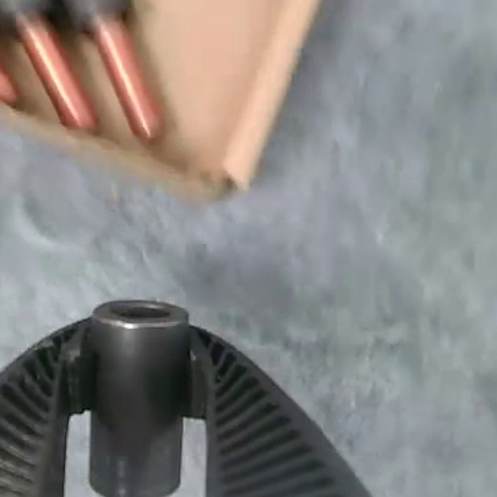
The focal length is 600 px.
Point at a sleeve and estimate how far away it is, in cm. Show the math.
Position in the image: (139, 420)
Edges: (83, 398), (191, 404)
Span in pixels = √((191 - 83)² + (404 - 398)²) = 108 px
Real span ≈ 2.1 cm
Distance from the camera = focal length × real span / span in pixels = 600 × 2.1 / 108 = 11.7 cm
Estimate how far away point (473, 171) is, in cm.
16.6
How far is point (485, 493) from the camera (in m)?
0.156
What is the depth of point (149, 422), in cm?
10.9
